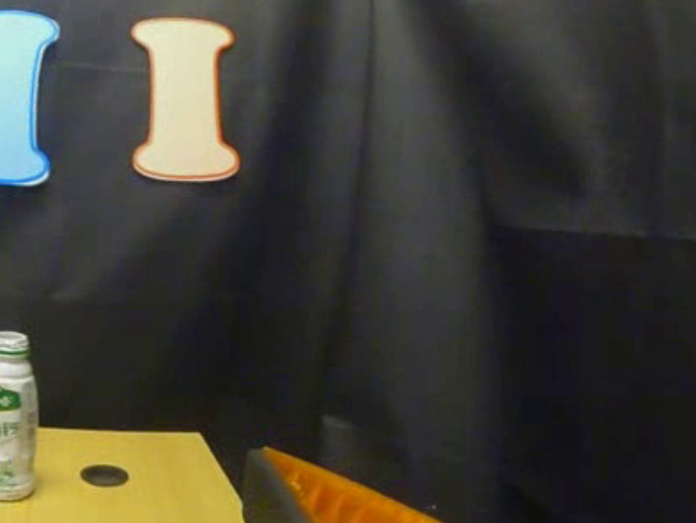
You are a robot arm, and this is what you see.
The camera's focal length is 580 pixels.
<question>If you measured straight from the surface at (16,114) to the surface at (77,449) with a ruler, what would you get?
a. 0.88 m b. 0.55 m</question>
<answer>b</answer>
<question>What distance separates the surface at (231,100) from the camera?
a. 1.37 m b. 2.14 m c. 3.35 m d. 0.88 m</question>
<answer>d</answer>
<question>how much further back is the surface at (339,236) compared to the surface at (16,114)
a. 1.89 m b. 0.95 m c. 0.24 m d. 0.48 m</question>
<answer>c</answer>
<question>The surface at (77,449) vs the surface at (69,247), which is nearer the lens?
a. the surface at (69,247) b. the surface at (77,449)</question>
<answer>b</answer>
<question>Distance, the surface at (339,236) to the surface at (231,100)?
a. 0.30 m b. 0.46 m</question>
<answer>a</answer>
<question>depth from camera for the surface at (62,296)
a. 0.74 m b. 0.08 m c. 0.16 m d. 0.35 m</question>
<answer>a</answer>
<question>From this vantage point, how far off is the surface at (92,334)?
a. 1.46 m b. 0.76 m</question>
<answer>b</answer>
